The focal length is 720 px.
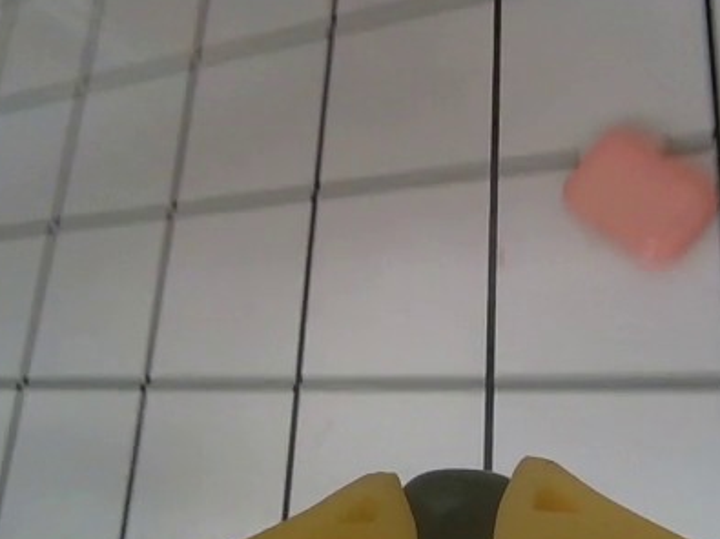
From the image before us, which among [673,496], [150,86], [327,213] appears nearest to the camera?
[673,496]

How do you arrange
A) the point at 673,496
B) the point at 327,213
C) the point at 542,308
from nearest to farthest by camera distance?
the point at 673,496, the point at 542,308, the point at 327,213

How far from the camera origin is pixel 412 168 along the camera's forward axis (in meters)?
0.36

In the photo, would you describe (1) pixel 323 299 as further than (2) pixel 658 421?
Yes

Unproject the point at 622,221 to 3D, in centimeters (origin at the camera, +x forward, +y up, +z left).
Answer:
(27.9, 1.9, -10.5)

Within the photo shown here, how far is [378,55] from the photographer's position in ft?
1.27

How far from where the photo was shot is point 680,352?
273mm

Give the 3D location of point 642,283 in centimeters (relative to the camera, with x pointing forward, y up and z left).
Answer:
(28.7, -0.6, -11.7)

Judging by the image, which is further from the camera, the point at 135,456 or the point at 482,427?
the point at 135,456

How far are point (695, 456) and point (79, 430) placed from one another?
328 mm

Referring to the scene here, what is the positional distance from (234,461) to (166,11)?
0.978ft

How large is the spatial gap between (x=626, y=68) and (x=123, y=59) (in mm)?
336

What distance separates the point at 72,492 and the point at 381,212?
0.23 m

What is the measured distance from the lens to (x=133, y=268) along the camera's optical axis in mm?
438

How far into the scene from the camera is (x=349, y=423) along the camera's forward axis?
13.37 inches

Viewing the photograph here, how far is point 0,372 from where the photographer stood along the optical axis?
47.2 cm

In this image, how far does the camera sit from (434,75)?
36.6 cm

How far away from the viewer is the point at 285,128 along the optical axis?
40.7cm

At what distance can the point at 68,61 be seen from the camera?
526 millimetres

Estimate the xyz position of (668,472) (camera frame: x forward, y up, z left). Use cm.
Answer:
(26.5, -7.8, -11.7)

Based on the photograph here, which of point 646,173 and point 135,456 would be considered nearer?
point 646,173

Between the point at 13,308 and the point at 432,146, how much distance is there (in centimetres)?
29.7

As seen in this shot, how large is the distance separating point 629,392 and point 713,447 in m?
0.04
